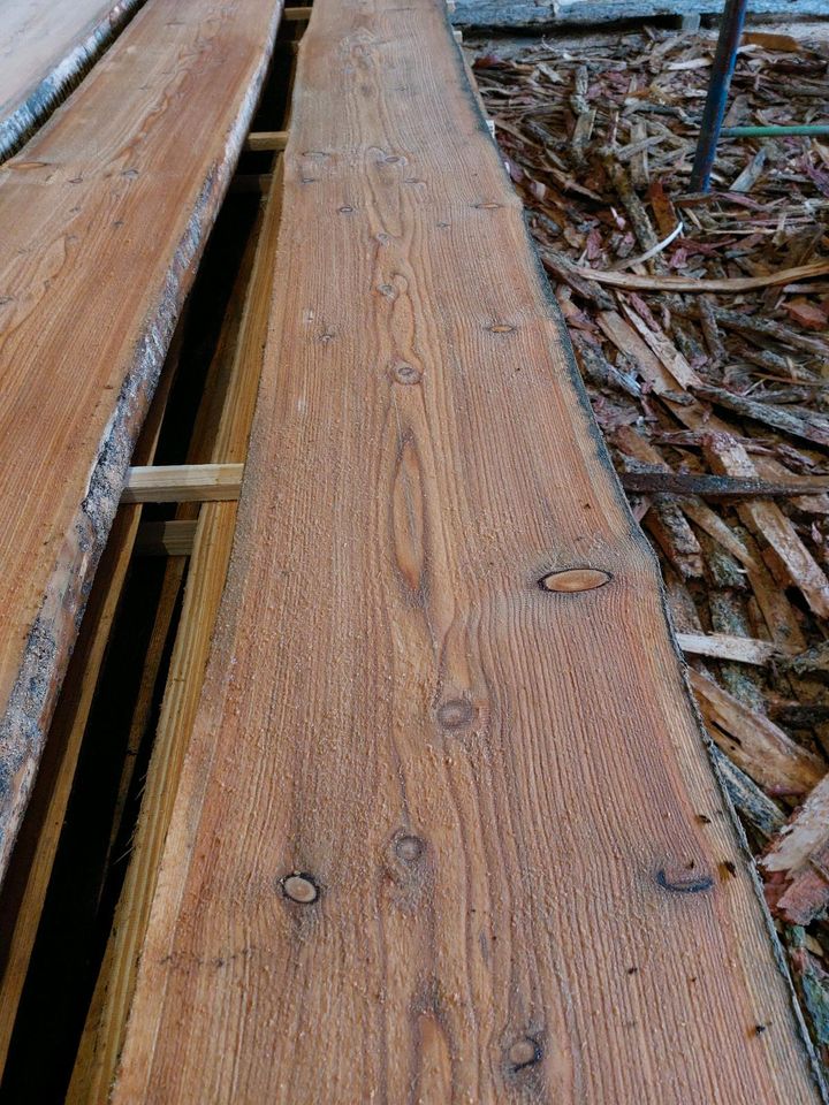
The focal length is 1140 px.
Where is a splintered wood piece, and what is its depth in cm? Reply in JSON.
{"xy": [729, 647], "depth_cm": 111.3}
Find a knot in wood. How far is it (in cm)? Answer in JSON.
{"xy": [575, 580], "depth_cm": 71.8}
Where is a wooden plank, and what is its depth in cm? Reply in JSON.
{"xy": [182, 484], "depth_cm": 87.0}
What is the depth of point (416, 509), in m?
0.772
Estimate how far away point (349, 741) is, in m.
0.649
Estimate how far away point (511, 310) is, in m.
0.947
